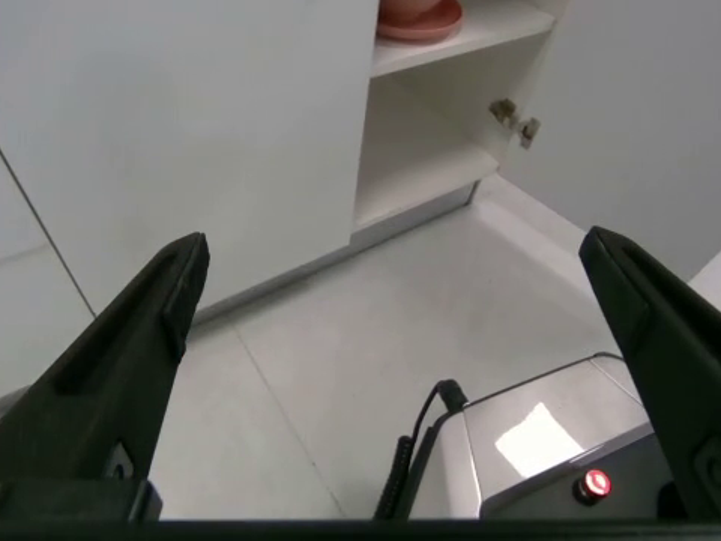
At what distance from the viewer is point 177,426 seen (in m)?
0.685

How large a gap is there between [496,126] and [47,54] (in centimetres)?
75.1

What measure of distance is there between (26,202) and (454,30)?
56.8 cm

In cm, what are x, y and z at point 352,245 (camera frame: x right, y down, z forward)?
(-1.5, -4.5, 91.5)

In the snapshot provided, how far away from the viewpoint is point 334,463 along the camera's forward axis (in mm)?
677

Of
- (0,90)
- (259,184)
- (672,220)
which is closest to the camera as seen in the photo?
(0,90)

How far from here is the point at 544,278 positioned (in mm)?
951

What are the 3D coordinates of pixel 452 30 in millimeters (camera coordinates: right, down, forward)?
(129, -333, 682)

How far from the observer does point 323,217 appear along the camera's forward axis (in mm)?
719

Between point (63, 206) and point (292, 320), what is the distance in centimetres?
42.4

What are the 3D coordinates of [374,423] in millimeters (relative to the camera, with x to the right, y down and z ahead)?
(21, 226, 722)

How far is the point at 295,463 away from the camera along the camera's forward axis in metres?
0.671

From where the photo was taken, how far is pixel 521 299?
91.0 cm

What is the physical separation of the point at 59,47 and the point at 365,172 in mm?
581

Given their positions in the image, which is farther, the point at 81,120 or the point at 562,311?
the point at 562,311

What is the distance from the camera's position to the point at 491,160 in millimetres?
966

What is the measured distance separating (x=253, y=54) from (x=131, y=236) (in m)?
0.230

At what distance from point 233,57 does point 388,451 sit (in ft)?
1.767

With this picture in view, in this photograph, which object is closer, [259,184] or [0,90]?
[0,90]

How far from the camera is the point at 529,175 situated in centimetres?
92.1

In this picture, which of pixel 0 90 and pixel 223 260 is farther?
pixel 223 260

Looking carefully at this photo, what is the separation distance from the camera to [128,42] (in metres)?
0.397

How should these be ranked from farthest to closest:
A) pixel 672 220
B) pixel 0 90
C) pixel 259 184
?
pixel 672 220 > pixel 259 184 > pixel 0 90
